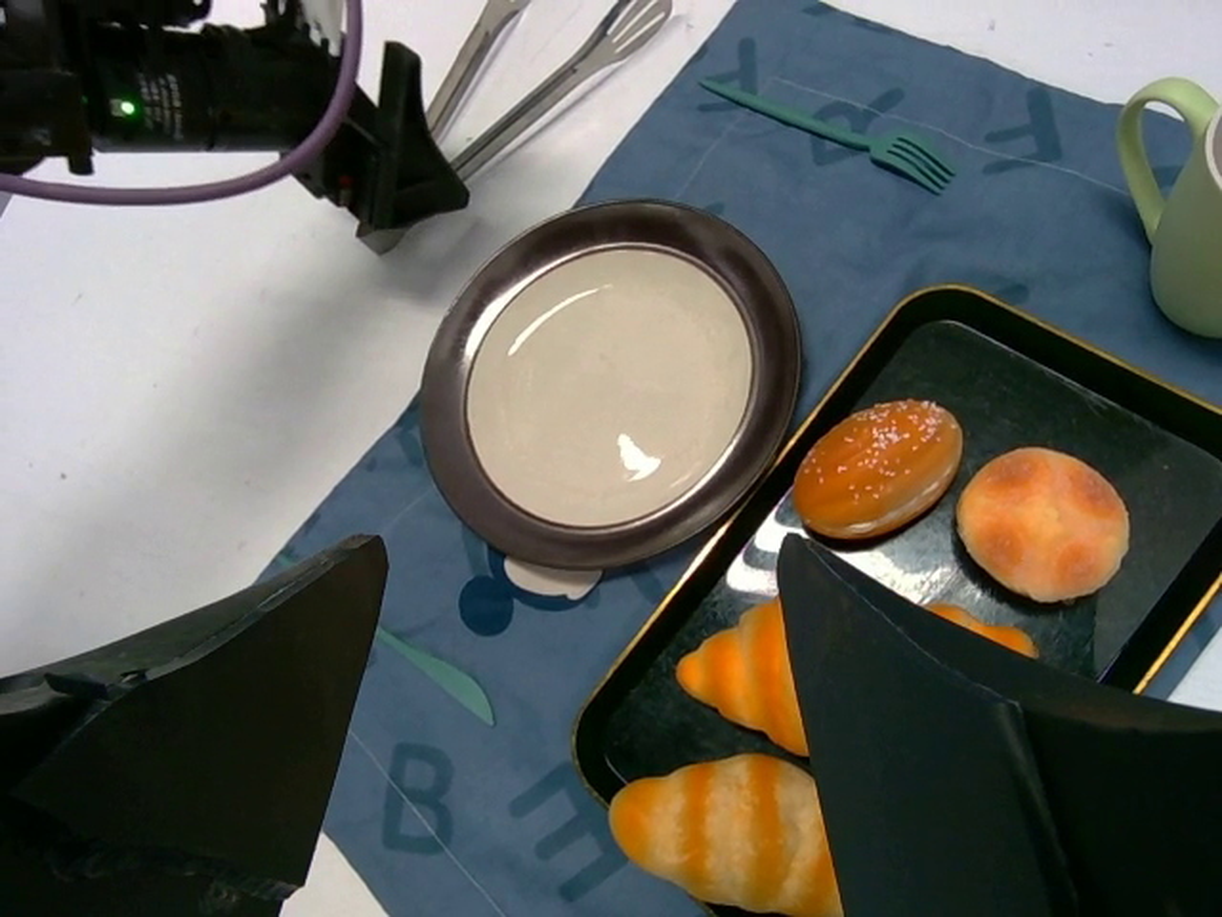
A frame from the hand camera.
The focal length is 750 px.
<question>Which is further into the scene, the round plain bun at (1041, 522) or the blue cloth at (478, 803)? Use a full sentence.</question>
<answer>Of the round plain bun at (1041, 522) and the blue cloth at (478, 803), the one with the larger depth is the blue cloth.</answer>
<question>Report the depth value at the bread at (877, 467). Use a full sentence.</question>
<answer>From the viewpoint of this photo, the bread at (877, 467) is 13.3 inches away.</answer>
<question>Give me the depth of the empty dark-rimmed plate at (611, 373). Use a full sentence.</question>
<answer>In this image, the depth of the empty dark-rimmed plate at (611, 373) is roughly 17.3 inches.</answer>
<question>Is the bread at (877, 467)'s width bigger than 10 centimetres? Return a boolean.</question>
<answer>False</answer>
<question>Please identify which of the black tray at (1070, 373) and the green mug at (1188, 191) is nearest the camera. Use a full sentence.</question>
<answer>Of the black tray at (1070, 373) and the green mug at (1188, 191), the one in front from the camera's view is the green mug.</answer>
